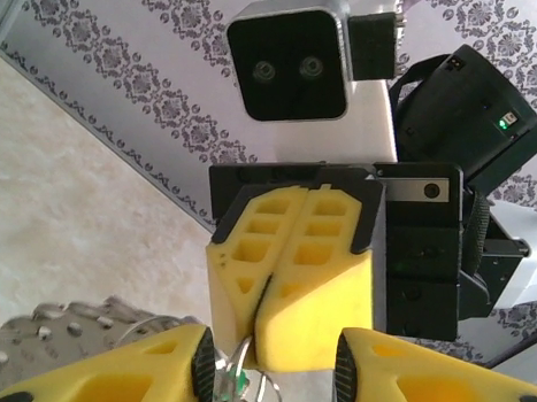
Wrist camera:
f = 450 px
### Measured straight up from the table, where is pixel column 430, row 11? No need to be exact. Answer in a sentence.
Its height is 431 millimeters.

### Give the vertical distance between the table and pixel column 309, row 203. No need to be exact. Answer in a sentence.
It's 311 millimeters up.

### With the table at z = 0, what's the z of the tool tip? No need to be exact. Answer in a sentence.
The tips are 308 millimeters up.

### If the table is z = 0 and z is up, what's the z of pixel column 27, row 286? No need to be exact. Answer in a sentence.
It's 0 millimeters up.

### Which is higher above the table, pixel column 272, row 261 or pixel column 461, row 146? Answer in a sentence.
Pixel column 461, row 146 is higher.

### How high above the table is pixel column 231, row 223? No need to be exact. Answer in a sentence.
It's 292 millimeters up.

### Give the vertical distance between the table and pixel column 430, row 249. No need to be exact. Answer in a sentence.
It's 323 millimeters up.

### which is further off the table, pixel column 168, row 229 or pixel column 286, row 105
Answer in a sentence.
Pixel column 286, row 105 is higher.

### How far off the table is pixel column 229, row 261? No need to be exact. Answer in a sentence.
Its height is 293 millimeters.

